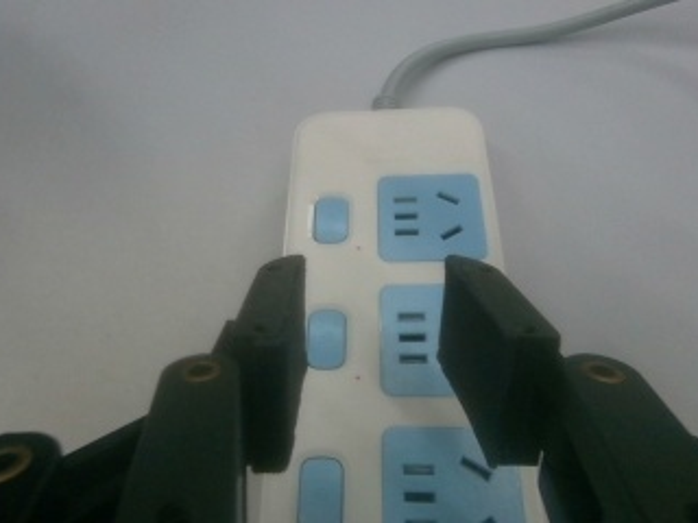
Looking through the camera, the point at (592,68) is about 23 cm away.
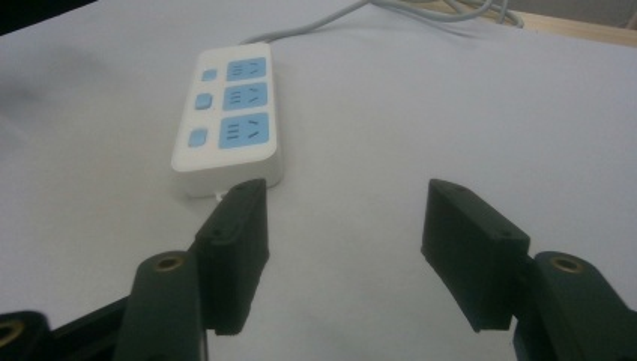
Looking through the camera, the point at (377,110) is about 28 cm away.
